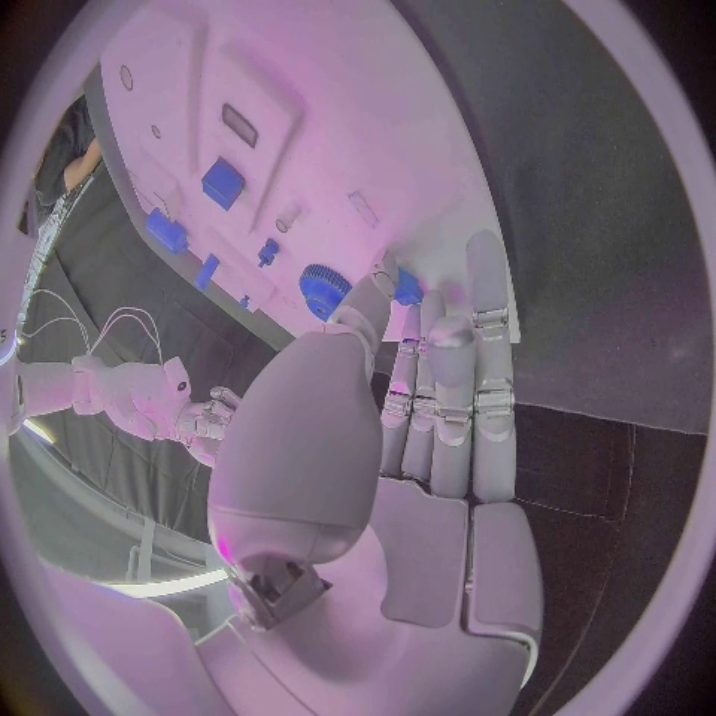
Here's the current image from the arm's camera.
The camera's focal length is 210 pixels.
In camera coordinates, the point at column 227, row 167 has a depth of 3.4 in.
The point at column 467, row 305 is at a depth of 5.0 in.
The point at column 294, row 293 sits 8.9 in from the camera.
